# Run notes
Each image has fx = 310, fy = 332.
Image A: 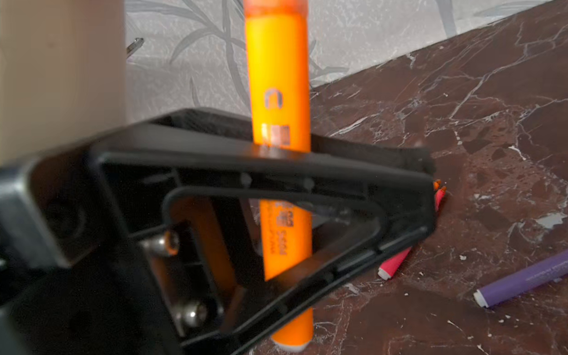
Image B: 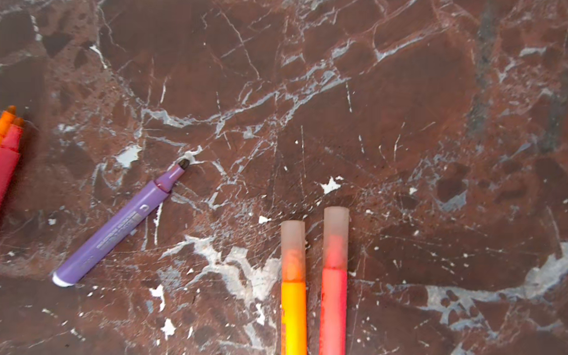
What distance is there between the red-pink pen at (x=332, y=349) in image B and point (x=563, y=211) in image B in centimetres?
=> 15.3
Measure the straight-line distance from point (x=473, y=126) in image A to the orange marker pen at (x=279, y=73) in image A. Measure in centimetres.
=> 40.3
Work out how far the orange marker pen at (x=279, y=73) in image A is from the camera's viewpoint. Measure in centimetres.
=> 7.7
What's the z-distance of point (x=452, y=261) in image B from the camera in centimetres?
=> 17.6
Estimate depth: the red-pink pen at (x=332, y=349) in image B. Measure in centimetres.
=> 16.9
